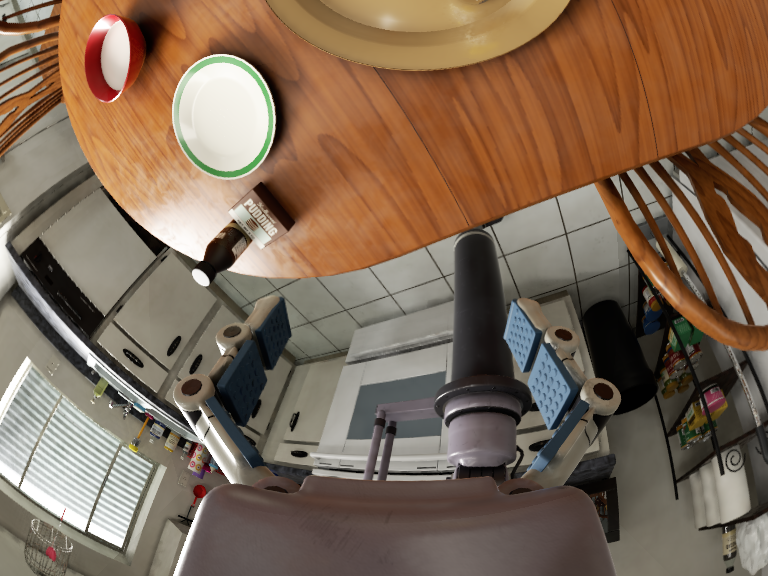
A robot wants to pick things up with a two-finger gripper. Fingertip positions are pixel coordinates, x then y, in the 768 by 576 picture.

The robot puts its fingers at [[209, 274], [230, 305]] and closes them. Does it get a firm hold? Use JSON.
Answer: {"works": false, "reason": "finger_hits_object"}

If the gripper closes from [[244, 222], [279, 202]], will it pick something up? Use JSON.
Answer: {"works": false, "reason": "finger_hits_object"}

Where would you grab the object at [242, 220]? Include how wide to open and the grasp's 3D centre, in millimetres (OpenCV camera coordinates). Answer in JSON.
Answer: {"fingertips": [[195, 248], [226, 281]], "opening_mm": 70, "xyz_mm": [-260, -34, 398]}

